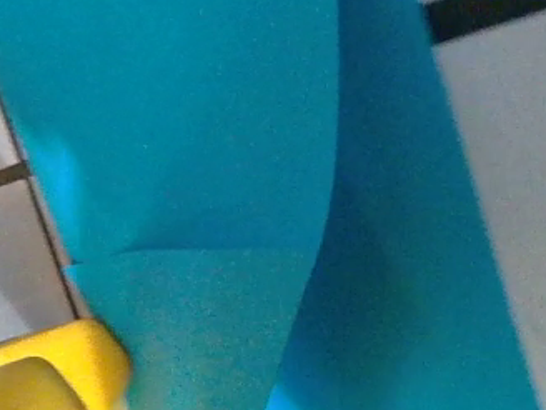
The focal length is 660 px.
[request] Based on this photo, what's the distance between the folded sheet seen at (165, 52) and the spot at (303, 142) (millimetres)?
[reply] 26 mm
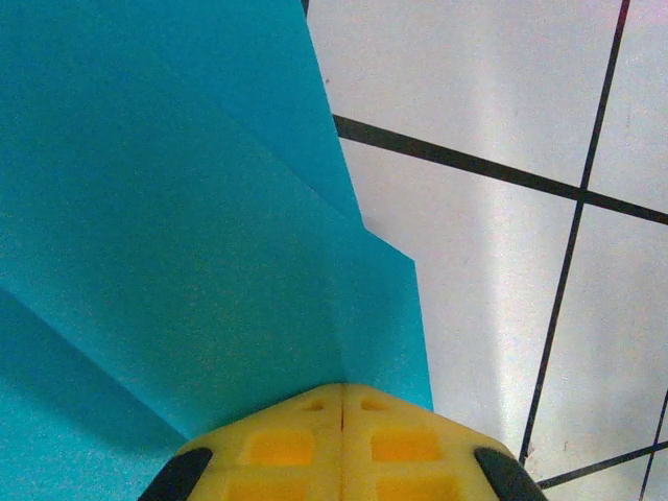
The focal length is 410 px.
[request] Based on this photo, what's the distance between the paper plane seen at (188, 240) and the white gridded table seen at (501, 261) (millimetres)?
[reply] 83 mm
